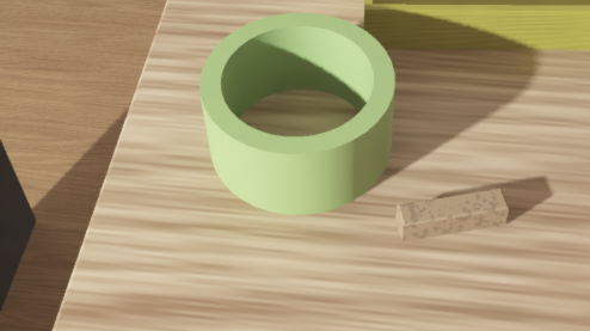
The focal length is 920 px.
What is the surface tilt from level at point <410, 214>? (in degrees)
0

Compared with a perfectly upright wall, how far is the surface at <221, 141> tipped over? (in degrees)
0

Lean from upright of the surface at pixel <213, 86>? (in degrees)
90

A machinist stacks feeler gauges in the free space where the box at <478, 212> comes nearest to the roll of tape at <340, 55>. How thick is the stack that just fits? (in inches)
0.9

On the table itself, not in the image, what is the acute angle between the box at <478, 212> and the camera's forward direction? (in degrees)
83

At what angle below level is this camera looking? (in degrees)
51

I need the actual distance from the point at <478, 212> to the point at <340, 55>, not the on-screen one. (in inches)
4.4

